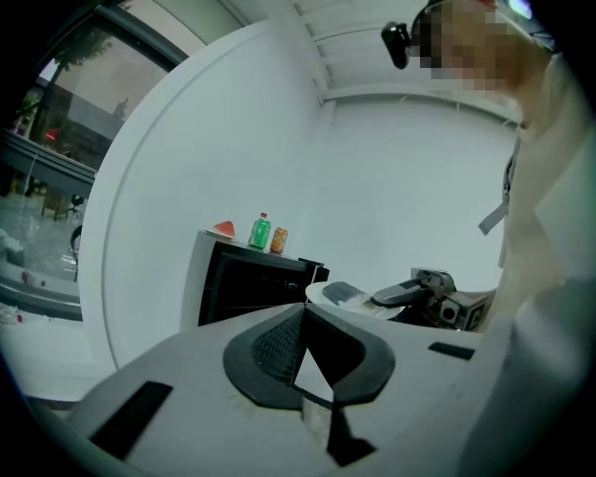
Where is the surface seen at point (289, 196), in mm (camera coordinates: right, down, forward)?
(-70, -274, 901)

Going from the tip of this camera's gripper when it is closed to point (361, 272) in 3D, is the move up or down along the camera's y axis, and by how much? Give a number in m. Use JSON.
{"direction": "down", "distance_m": 0.149}

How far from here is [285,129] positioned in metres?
0.77

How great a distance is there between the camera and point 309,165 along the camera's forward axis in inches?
40.58

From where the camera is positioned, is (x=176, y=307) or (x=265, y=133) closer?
(x=176, y=307)

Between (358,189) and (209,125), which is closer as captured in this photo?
(209,125)

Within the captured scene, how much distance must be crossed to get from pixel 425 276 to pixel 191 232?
69.4 centimetres

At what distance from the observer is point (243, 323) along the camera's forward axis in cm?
7.4

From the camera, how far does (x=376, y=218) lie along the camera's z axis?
79.8 centimetres

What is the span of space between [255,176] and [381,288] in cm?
90.5

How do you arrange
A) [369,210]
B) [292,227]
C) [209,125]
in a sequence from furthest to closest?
[292,227] → [369,210] → [209,125]

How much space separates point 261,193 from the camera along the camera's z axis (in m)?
0.71

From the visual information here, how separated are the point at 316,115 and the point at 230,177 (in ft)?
3.72

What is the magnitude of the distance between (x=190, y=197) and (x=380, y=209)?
38.48 inches

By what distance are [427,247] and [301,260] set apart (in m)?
0.74

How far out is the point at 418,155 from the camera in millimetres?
751

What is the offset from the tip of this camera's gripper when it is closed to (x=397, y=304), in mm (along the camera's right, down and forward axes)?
(132, 43, 58)

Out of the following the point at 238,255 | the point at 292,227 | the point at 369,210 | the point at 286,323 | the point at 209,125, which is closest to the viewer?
the point at 286,323

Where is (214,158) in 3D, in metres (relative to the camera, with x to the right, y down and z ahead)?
(-0.342, -0.317, 0.471)

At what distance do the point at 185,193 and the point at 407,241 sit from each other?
108.8cm

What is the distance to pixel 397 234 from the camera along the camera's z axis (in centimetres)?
73.1

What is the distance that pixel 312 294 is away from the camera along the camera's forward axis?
212 mm

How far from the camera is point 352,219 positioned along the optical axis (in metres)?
0.86

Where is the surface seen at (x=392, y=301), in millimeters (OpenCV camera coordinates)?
(133, 92, 171)

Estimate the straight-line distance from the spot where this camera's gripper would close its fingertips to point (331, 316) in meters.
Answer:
0.03

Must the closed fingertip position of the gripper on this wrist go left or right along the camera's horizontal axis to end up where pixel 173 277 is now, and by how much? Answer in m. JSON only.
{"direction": "left", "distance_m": 0.484}

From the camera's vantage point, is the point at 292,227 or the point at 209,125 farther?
the point at 292,227
